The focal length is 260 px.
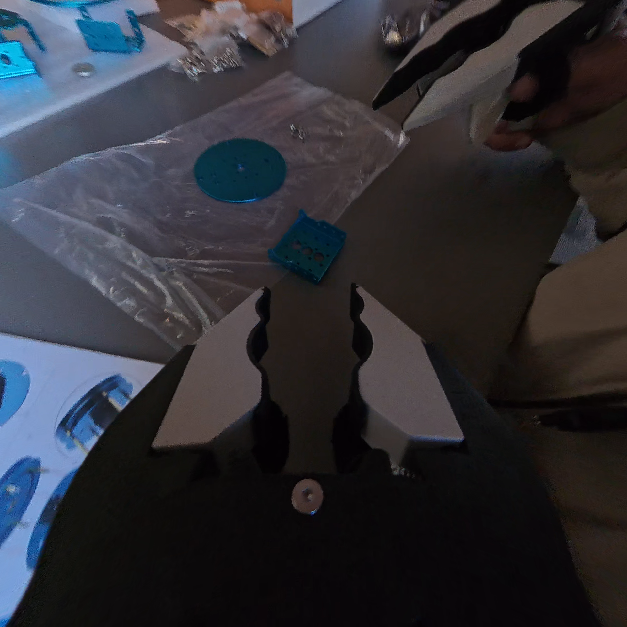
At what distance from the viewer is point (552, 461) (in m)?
0.14

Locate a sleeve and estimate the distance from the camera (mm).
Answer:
[576, 322], 152 mm

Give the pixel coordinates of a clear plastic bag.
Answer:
(136, 203)

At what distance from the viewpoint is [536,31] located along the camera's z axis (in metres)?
0.15

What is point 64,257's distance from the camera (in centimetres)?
17.6

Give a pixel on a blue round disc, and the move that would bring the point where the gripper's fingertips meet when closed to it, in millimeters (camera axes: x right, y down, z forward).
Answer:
(240, 169), offset (-65, -112, 80)

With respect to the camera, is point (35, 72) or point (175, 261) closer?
point (175, 261)

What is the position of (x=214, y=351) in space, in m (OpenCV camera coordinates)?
(-0.034, 0.013, 0.089)

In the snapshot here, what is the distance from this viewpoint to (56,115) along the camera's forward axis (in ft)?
0.82

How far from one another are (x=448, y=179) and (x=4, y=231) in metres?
0.36

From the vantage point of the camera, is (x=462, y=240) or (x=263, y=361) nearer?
(x=263, y=361)

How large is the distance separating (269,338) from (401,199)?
169 millimetres

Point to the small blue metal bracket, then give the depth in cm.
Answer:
[308, 250], 19.9 cm

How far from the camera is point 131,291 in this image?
0.18 m

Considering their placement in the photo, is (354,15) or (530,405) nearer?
(530,405)

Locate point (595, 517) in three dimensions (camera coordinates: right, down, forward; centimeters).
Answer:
(13.1, 9.4, 12.2)

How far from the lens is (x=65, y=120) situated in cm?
24.7

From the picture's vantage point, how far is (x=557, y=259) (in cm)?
21.4

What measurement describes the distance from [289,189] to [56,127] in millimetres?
226

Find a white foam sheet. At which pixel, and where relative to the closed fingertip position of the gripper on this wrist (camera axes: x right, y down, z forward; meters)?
(68, 88), offset (-0.245, -0.210, 0.110)

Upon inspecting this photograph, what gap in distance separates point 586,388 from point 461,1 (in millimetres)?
262

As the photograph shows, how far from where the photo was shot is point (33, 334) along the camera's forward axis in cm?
16.2
